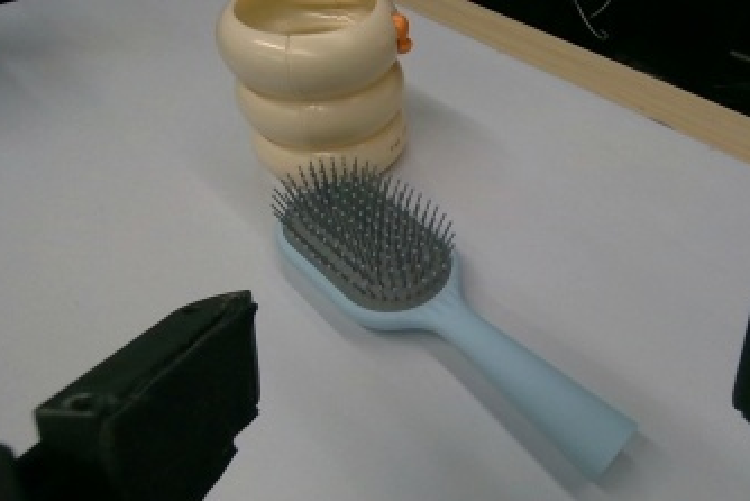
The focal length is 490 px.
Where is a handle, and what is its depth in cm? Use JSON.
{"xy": [587, 427], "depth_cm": 19.6}
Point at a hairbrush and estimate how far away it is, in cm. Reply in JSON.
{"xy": [364, 237], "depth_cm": 25.3}
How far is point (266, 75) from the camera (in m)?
0.253
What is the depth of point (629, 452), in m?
0.213
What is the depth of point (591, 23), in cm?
152.8
